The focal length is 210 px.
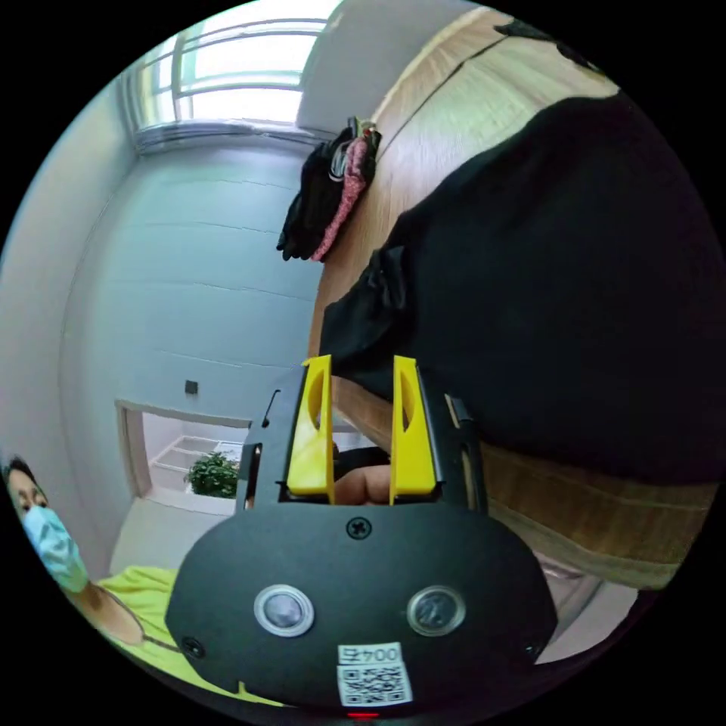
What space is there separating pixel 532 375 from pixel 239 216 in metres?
2.025

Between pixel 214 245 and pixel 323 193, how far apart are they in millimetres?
1295

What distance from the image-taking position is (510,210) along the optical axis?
100 millimetres

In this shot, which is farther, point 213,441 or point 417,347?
point 213,441

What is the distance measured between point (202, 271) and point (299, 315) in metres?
0.853

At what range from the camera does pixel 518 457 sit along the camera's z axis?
0.356 feet

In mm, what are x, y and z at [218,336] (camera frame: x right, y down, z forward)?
(-1035, -221, 1270)

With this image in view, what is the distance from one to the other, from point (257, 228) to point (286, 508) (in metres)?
1.906

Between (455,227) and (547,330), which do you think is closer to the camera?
(547,330)

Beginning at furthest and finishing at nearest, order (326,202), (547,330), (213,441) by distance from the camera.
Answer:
(213,441), (326,202), (547,330)

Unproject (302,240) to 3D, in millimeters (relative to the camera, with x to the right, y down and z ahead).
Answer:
(-253, -520, 750)

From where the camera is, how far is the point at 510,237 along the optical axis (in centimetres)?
10.5

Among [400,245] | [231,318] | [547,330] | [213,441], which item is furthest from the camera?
[213,441]

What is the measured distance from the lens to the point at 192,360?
1198 millimetres

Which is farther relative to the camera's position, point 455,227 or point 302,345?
point 302,345

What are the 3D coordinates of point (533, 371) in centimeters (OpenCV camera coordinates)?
(9.2, 0.2, 9.3)

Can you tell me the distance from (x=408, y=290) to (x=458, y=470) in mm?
198

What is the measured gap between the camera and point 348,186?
0.496 metres

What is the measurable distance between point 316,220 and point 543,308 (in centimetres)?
78.8

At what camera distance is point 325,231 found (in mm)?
724

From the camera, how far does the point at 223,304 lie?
127.4 centimetres

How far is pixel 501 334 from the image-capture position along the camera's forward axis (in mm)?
116

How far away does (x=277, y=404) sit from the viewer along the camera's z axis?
0.086 m
